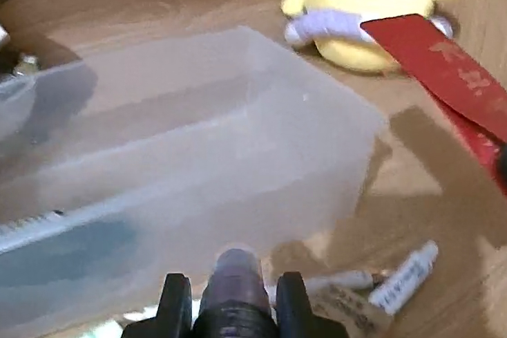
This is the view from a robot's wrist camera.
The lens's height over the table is 7.5 inches.
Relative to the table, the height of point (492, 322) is 0.0 inches.
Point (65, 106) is 1.8 inches above the table.
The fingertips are 3.1 inches off the table.
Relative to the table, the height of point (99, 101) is 1.7 inches.
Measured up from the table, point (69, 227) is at 2.9 inches.
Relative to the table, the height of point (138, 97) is 1.5 inches.
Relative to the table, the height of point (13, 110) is 2.2 inches.
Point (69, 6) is 3.5 inches above the table.
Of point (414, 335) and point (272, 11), point (272, 11) is higher.
